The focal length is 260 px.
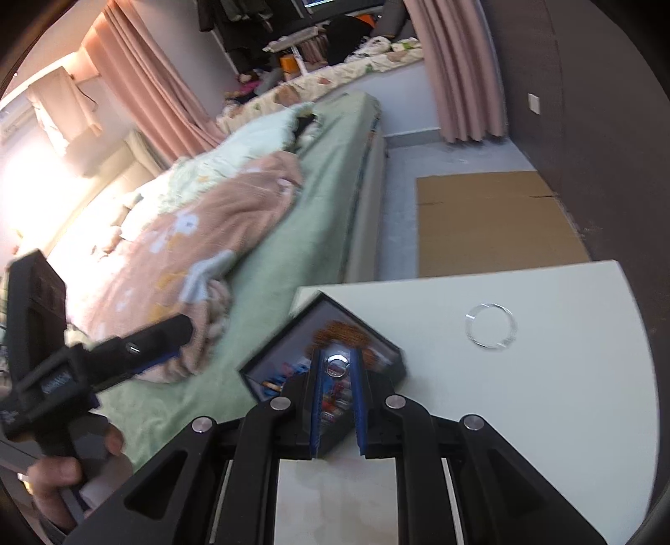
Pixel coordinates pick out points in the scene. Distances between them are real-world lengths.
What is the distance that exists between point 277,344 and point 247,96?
232.6 cm

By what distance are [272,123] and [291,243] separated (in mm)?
597

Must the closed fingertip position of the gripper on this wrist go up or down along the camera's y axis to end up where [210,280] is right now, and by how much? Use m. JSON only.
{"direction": "up", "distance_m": 0.048}

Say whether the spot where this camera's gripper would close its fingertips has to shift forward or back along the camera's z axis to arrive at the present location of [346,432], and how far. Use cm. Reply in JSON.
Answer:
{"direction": "forward", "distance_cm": 7.4}

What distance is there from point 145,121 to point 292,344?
7.778 ft

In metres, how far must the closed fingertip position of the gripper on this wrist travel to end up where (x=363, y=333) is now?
0.103

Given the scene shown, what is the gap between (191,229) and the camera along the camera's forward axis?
17.96 inches

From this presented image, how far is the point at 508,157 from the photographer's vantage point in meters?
1.059

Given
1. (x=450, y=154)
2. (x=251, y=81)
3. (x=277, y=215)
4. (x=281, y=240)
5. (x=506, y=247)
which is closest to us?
(x=281, y=240)

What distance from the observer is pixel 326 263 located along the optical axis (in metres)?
0.461

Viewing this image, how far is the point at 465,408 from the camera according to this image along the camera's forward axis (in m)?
0.188

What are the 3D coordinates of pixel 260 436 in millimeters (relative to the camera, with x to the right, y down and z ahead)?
(-21, 42, 61)

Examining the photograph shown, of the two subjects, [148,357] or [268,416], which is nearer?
[268,416]

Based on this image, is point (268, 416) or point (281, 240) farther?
point (281, 240)

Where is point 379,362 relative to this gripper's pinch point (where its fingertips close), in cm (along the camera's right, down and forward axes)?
(3.8, 2.9, 8.9)

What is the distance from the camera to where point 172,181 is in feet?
3.285

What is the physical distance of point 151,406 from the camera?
1.042 ft

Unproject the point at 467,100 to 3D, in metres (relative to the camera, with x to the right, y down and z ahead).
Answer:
(0.730, -1.030, 0.996)

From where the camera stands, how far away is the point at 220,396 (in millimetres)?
288

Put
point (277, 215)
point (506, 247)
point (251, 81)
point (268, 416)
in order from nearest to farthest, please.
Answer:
point (268, 416), point (277, 215), point (506, 247), point (251, 81)

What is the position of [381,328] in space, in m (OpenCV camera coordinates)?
(0.050, 0.044, 0.271)

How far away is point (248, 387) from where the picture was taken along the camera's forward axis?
21.8cm

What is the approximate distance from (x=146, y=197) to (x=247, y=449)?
5.098 feet

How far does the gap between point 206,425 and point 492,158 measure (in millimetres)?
1576

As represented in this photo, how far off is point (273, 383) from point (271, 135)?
0.751 metres

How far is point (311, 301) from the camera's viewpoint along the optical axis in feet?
0.831

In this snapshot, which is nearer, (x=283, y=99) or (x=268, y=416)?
(x=268, y=416)
